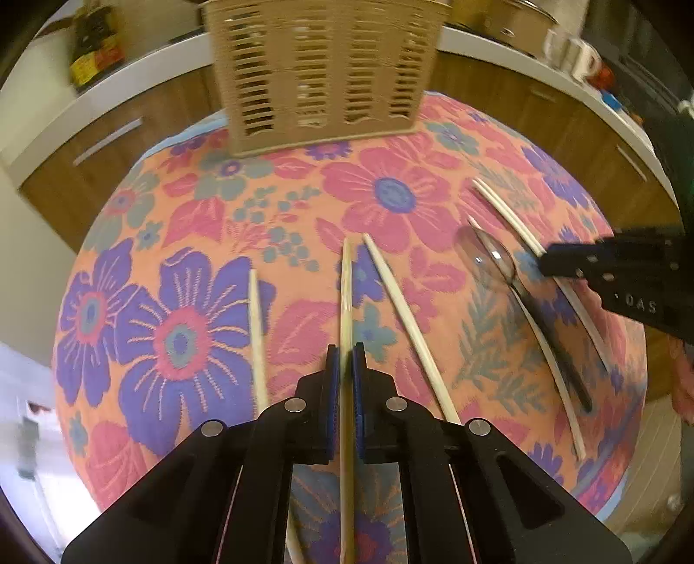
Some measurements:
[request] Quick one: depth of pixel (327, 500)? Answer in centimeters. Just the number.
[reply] 10
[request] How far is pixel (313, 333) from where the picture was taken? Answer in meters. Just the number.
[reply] 0.14
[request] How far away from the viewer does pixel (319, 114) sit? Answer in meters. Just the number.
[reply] 0.19
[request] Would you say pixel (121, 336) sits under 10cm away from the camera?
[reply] no
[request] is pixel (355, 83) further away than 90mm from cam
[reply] yes
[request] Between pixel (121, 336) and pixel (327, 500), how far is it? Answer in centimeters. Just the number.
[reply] 15
